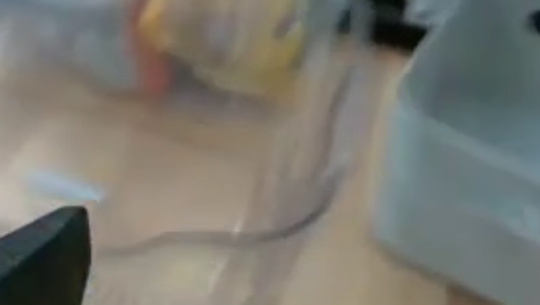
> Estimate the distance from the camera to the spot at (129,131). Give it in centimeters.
approx. 34.6 centimeters
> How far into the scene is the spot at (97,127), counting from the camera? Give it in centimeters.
approx. 34.5 centimeters
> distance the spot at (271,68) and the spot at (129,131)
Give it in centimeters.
approx. 8.4 centimeters
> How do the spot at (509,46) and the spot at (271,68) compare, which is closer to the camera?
the spot at (271,68)
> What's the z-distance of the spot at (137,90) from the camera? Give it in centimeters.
approx. 36.4 centimeters
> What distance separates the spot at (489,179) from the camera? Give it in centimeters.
approx. 26.2 centimeters
